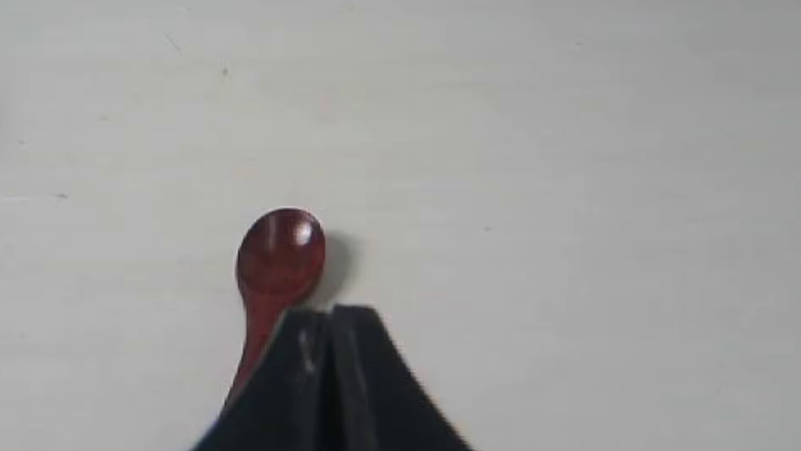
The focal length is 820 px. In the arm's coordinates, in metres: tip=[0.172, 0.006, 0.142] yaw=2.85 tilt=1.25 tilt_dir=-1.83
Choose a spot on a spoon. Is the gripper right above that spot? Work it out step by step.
Spoon: at (282, 257)
Spot straight below the gripper: below the image
Offset right in the image ≈ -0.033 m
Offset up in the image ≈ 0.177 m
Image right, in the arm's axes = (cos(yaw), sin(yaw)) = (cos(2.85), sin(2.85)) = (-0.958, 0.287)
Image up, in the arm's axes = (-sin(yaw), cos(yaw)) = (-0.287, -0.958)
Move = offset right × image right + offset up × image up = -0.033 × (-0.958, 0.287) + 0.177 × (-0.287, -0.958) = (-0.019, -0.179) m
Goal = tip + move = (0.172, 0.006) + (-0.019, -0.179) = (0.153, -0.173) m
Distance to move = √((-0.019)² + (-0.179)²) = 0.180 m
Lined up (within 0.02 m)? 0.180 ≥ 0.02, so no
